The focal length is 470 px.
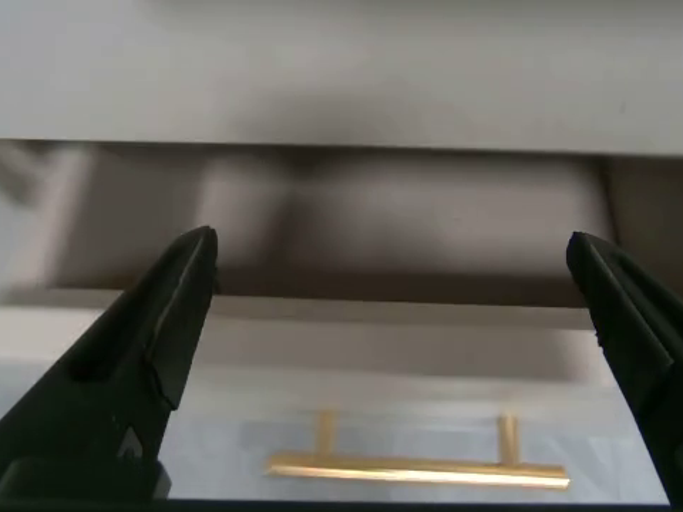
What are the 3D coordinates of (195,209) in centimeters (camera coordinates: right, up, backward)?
(-10.8, 3.4, -35.0)

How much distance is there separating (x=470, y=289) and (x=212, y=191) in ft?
0.673

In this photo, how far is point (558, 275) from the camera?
1.044 ft

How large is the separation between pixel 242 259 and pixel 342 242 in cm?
7.5

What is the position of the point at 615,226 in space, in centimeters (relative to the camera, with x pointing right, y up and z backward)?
(19.7, 2.1, -32.6)

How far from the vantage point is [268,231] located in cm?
35.3

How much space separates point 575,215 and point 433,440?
0.623ft

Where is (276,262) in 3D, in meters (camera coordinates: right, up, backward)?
(-0.047, -0.005, -0.346)

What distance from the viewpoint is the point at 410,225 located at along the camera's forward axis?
1.114ft

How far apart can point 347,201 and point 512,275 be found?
0.431 ft

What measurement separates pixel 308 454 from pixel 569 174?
0.894 ft

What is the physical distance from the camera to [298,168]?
1.199ft

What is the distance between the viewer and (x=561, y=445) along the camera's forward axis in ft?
0.885

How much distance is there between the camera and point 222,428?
30.0 cm

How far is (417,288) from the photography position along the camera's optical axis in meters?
0.327

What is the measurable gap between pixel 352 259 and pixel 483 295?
96 millimetres

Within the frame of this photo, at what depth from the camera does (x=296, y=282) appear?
1.115ft

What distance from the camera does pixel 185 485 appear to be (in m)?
0.290
